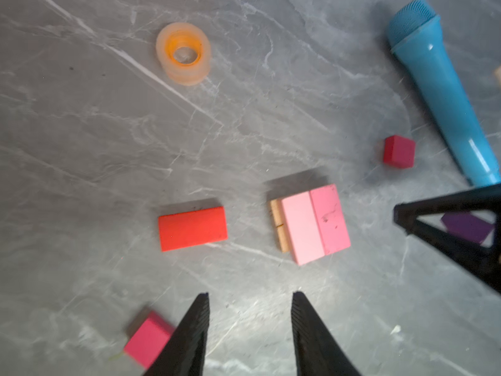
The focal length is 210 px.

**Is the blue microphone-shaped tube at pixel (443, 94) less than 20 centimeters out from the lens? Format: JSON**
{"estimate": false}

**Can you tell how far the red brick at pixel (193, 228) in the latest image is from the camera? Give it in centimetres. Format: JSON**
{"estimate_cm": 19.5}

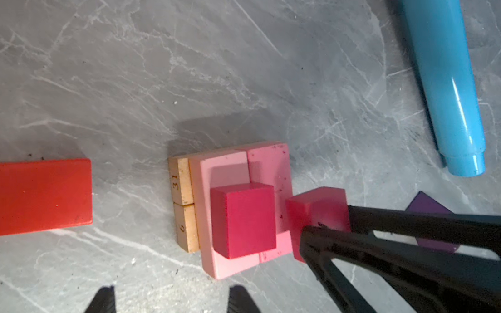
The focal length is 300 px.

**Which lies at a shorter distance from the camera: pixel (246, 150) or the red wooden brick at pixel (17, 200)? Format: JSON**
{"estimate": "red wooden brick at pixel (17, 200)"}

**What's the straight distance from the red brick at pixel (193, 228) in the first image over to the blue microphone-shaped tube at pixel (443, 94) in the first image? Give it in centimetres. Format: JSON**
{"estimate_cm": 32.0}

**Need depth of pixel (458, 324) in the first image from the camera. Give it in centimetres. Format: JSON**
{"estimate_cm": 26.2}

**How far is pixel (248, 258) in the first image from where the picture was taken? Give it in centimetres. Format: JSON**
{"estimate_cm": 21.8}

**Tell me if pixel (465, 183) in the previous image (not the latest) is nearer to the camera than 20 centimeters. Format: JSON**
{"estimate": false}

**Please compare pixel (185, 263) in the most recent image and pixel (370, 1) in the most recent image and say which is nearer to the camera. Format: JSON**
{"estimate": "pixel (185, 263) in the most recent image"}

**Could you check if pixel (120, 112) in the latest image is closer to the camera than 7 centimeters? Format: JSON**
{"estimate": false}

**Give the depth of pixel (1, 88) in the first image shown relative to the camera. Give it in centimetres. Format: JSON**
{"estimate_cm": 18.7}

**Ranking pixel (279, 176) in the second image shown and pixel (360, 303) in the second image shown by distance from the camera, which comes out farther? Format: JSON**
{"estimate": "pixel (279, 176) in the second image shown"}

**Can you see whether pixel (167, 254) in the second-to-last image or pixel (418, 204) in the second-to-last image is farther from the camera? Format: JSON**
{"estimate": "pixel (167, 254) in the second-to-last image"}

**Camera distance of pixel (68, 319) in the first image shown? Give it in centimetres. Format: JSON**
{"estimate_cm": 18.4}

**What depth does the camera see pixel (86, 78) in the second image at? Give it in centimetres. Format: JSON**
{"estimate_cm": 14.5}

